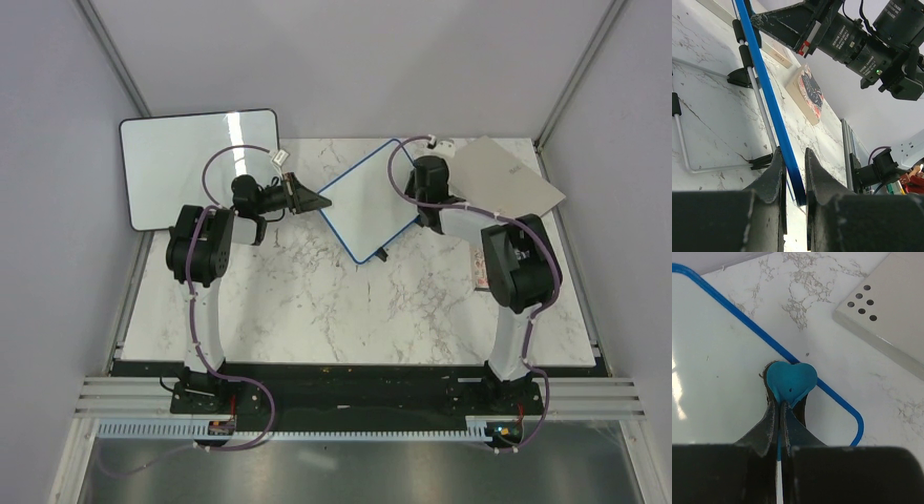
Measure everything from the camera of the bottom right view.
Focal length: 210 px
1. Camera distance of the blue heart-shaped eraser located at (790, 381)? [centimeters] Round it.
About 15 cm
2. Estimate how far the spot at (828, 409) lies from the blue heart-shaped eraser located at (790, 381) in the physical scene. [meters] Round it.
About 0.10 m
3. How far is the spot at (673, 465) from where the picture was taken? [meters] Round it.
About 0.03 m
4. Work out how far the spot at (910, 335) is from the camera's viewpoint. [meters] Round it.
About 0.22 m
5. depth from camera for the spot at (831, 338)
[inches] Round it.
About 10 in
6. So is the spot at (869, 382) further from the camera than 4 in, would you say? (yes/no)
Yes
